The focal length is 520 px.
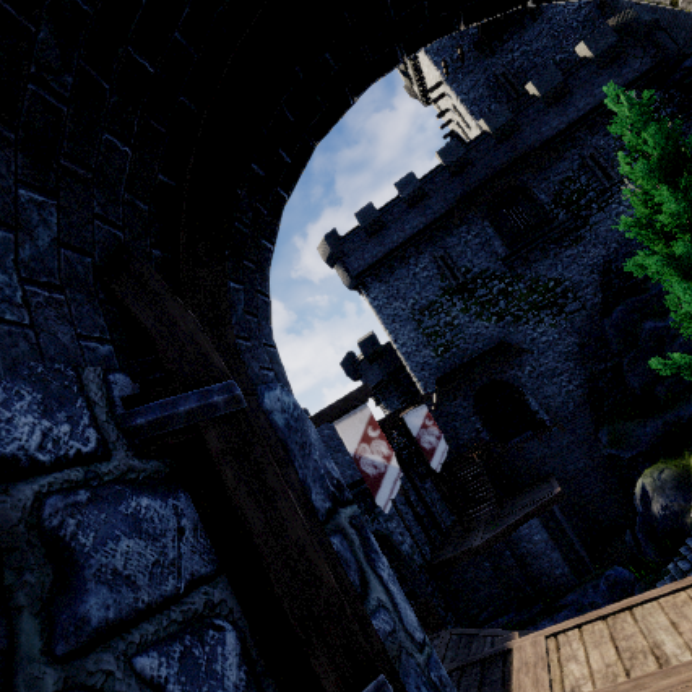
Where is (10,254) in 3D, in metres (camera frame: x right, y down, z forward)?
(-1.07, -0.29, 1.56)

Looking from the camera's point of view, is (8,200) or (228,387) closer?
(8,200)

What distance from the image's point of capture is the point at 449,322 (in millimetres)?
33399

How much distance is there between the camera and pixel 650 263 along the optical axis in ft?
28.5

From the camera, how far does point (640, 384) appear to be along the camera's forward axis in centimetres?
2743

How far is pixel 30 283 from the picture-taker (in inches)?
62.9

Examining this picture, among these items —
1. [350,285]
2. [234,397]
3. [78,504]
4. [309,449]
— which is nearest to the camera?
[78,504]

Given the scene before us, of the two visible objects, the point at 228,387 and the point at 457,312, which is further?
the point at 457,312

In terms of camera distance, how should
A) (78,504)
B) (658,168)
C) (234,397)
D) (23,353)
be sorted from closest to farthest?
(78,504) < (23,353) < (234,397) < (658,168)

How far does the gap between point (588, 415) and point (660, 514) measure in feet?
28.7

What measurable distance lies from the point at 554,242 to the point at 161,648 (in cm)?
3369

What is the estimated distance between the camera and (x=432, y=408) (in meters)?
32.1

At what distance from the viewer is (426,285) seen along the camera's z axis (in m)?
34.1

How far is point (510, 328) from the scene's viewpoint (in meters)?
32.3

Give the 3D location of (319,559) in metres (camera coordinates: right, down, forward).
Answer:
(-0.10, 0.78, 1.83)

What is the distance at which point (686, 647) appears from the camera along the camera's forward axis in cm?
388

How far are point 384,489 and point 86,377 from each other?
12.8 metres

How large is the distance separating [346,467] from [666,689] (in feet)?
55.4

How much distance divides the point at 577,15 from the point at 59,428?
46.0m

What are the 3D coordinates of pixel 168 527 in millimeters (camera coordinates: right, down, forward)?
(-573, 585, 1563)

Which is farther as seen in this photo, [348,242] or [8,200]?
[348,242]

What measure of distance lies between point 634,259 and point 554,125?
1043 inches

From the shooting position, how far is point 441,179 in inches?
1345
